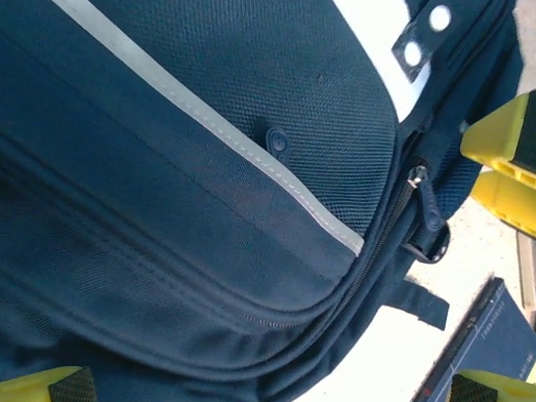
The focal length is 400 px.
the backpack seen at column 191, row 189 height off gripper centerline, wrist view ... up by 26 mm
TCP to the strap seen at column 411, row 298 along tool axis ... 188 mm
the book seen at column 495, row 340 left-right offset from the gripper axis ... right by 213 mm
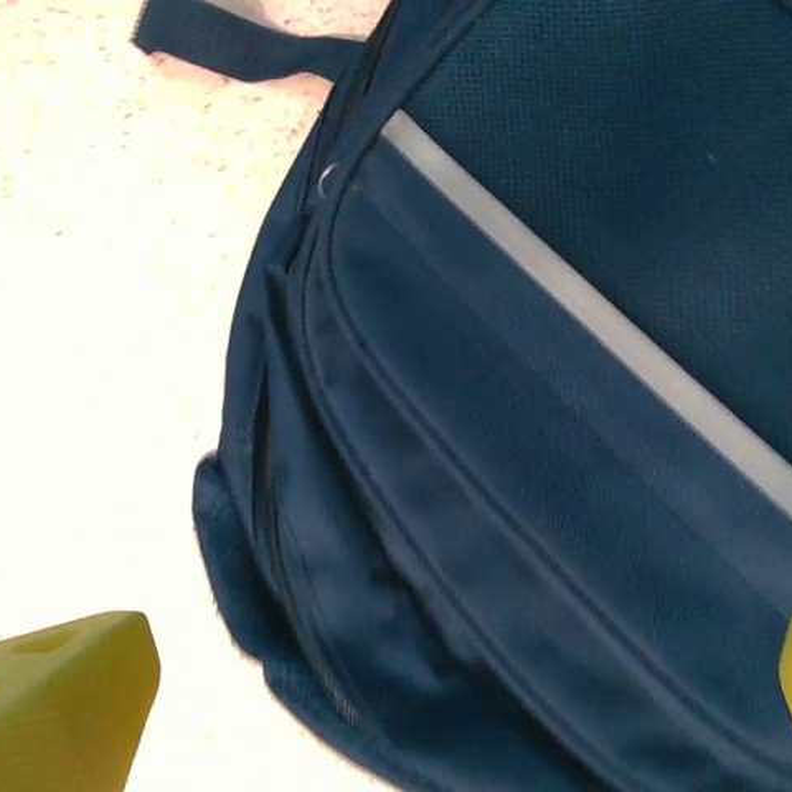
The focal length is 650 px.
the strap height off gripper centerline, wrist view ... up by 93 mm
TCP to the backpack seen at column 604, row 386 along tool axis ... 95 mm
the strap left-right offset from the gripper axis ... left by 113 mm
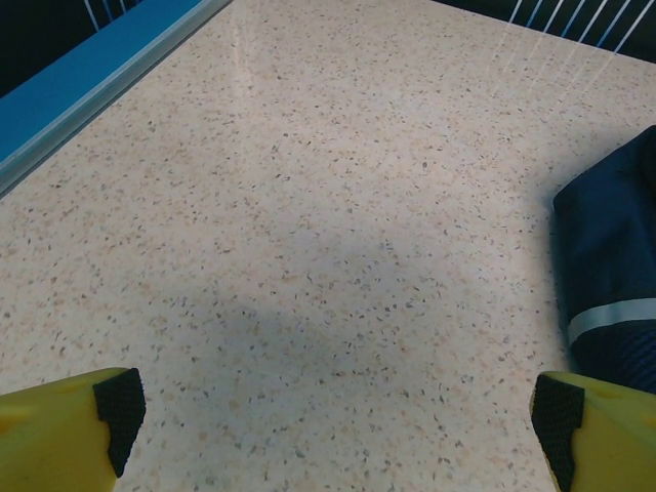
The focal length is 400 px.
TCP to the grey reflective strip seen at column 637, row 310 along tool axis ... 80 mm
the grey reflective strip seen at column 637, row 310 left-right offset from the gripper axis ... right by 137 mm
